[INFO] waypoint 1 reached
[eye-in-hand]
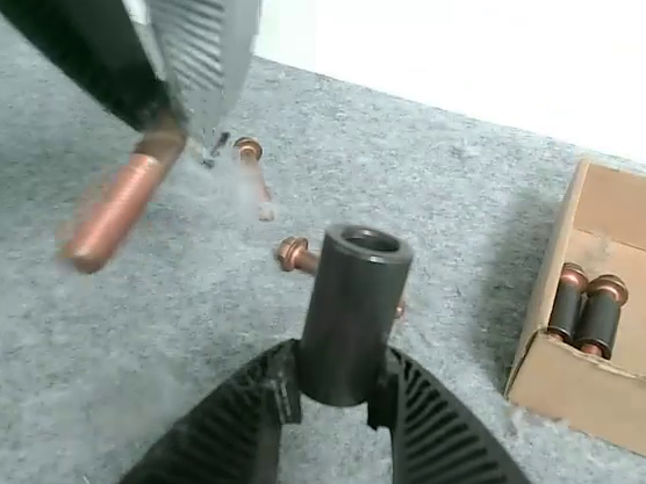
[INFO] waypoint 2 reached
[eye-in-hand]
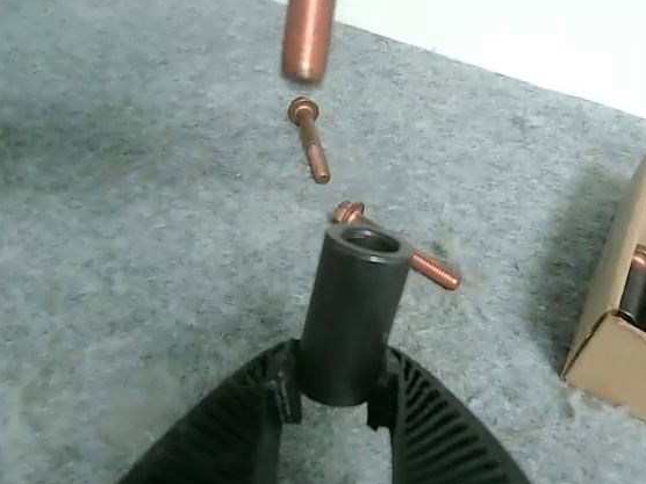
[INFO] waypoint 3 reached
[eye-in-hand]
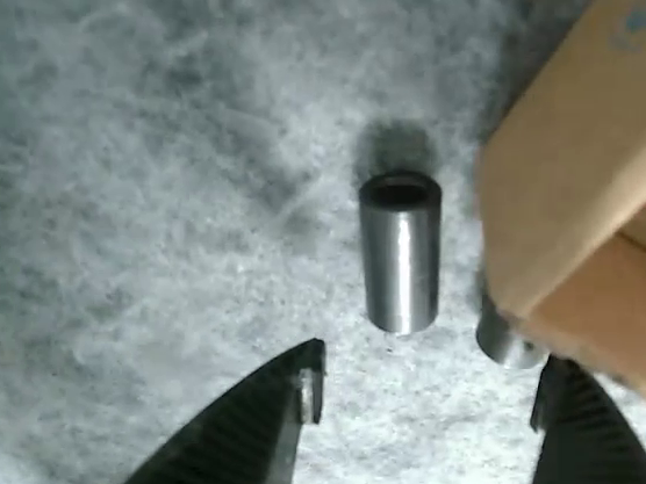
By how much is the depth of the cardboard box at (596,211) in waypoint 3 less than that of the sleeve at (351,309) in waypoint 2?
3.8cm

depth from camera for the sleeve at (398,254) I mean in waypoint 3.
11.5cm

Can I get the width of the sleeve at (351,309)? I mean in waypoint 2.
1.8cm

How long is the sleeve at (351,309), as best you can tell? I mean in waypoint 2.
4.0cm

